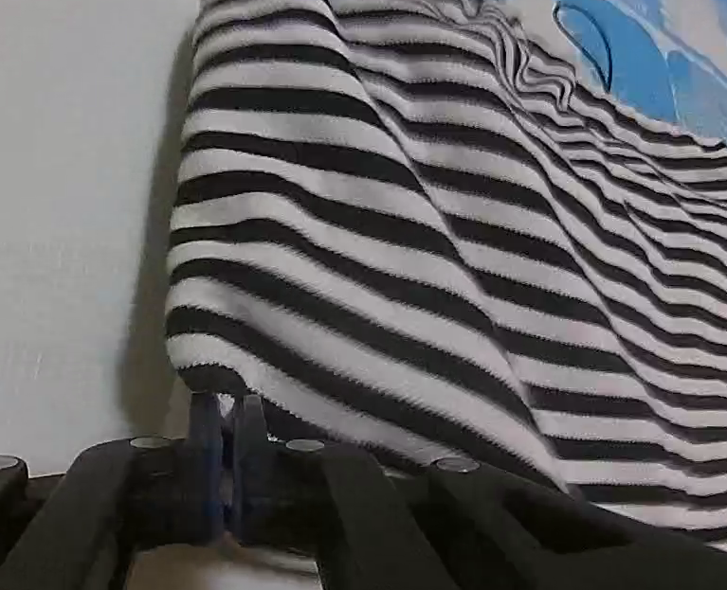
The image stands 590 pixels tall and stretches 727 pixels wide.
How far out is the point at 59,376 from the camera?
0.626ft

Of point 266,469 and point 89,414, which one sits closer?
point 266,469

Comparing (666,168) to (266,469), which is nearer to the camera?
(266,469)

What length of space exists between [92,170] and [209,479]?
0.469ft

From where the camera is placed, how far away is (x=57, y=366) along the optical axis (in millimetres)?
191

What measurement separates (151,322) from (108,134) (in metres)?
0.066

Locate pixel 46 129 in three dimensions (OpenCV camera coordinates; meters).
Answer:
(-0.103, -0.054, 0.207)

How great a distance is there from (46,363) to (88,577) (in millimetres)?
140

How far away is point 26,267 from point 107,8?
10.7 centimetres

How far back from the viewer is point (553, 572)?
0.071 meters

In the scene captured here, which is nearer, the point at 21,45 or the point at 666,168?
the point at 21,45

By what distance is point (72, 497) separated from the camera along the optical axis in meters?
0.082

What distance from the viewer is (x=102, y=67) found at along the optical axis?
0.736 ft

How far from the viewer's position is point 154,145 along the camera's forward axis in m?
0.228

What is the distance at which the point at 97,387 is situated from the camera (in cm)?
19.7

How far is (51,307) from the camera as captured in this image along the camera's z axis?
7.66 inches

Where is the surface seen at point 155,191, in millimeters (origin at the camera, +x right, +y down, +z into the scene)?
(-69, -34, 224)

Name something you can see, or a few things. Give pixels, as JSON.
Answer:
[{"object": "black-and-white striped garment", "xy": [486, 252]}]
